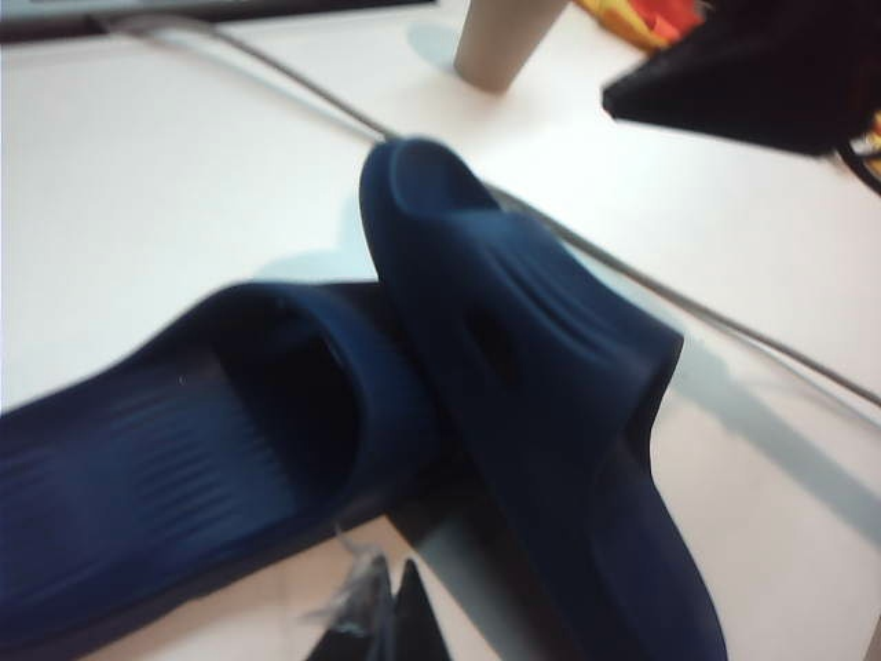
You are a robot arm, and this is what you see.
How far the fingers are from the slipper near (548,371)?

14.1 centimetres in a straight line.

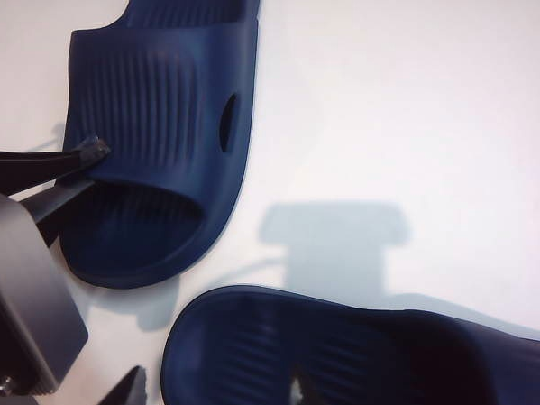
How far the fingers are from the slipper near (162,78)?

17.6 centimetres in a straight line.

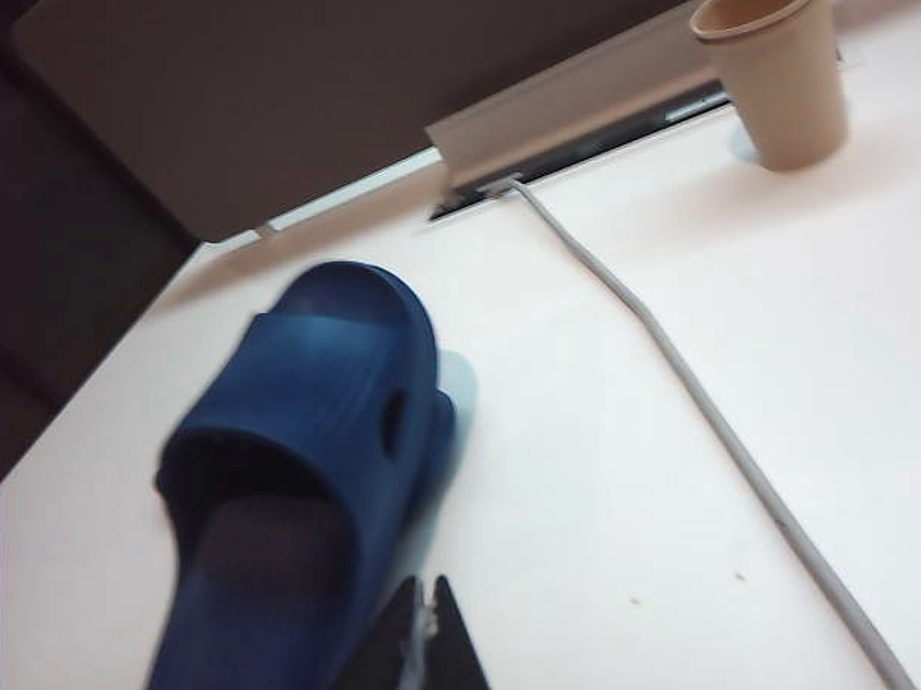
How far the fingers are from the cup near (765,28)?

36.4 centimetres in a straight line.

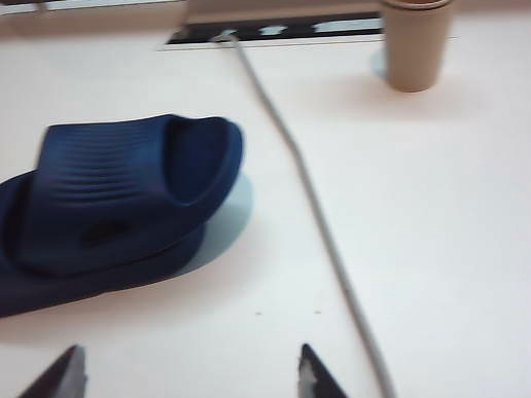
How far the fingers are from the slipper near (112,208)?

24.0 centimetres in a straight line.

